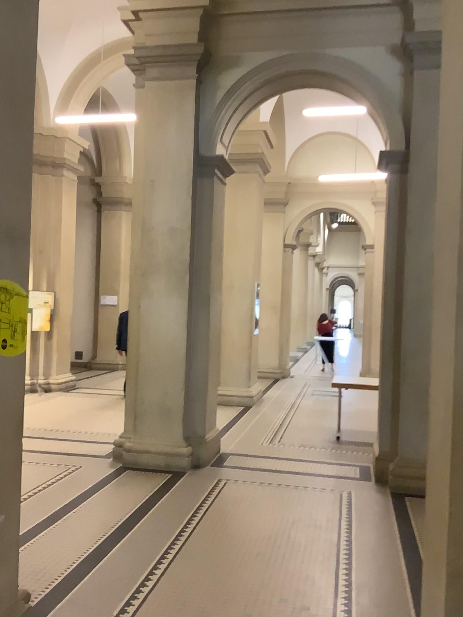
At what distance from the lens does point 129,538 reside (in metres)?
4.19

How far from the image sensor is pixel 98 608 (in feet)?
10.6

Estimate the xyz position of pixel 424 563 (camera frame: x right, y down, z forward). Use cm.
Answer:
(69, 91, 214)

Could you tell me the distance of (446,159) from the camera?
6.16 feet

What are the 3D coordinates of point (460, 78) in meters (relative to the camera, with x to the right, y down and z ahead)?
(0.71, -0.71, 1.85)

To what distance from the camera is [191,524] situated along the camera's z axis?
4.48 m

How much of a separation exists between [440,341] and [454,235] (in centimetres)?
33

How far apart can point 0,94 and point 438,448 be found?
2113 millimetres

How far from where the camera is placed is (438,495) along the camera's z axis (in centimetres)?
192

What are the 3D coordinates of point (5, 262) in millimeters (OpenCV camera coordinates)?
(-918, -185, 2433)

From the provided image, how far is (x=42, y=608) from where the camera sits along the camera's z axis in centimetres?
321

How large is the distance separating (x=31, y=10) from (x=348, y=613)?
3.39 meters

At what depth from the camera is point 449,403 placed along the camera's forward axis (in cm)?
186

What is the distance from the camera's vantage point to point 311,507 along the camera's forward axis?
494cm

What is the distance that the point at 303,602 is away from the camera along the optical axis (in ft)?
11.1
